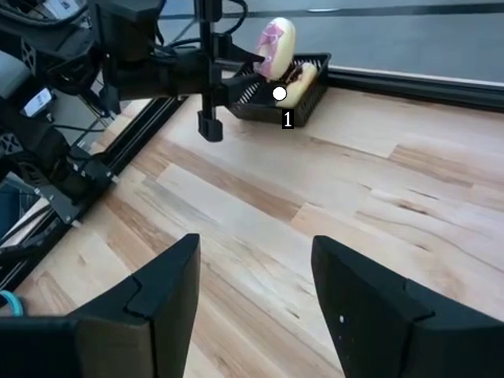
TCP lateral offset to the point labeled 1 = right: 6.8 cm
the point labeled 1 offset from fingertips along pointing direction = 42.4 cm
